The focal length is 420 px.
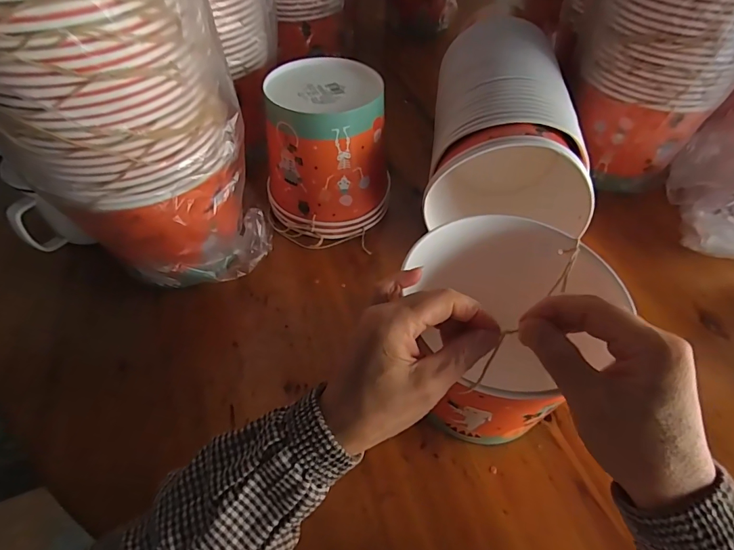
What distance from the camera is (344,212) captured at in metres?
0.496

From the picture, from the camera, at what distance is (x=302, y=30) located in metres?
0.647

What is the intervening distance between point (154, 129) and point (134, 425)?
259mm

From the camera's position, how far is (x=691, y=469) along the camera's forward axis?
19.3 centimetres

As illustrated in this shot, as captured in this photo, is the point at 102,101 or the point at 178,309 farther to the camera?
the point at 178,309

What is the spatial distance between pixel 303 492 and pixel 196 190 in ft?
0.894

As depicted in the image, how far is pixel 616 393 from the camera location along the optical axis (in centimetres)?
21.0

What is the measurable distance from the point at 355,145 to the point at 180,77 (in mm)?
184

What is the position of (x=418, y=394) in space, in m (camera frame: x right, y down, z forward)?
(0.029, 0.067, 0.234)

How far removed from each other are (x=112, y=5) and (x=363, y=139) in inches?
9.80

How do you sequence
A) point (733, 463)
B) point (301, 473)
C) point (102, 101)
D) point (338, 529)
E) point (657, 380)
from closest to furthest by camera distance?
point (657, 380), point (301, 473), point (102, 101), point (338, 529), point (733, 463)

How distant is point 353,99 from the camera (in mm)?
453

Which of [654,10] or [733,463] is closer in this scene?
[733,463]

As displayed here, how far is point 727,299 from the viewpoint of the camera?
467 millimetres

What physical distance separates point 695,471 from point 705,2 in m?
0.431

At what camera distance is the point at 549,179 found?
1.655 feet

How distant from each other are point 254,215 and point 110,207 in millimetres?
158

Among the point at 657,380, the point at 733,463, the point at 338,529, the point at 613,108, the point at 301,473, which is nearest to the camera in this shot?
the point at 657,380

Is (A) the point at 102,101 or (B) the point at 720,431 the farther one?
(B) the point at 720,431

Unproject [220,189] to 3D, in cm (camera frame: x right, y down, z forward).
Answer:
(-14.5, -8.4, 41.3)

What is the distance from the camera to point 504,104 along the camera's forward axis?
1.380 feet

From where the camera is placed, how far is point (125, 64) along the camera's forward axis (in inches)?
11.27

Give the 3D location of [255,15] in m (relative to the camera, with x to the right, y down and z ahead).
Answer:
(-0.129, -0.302, 0.484)
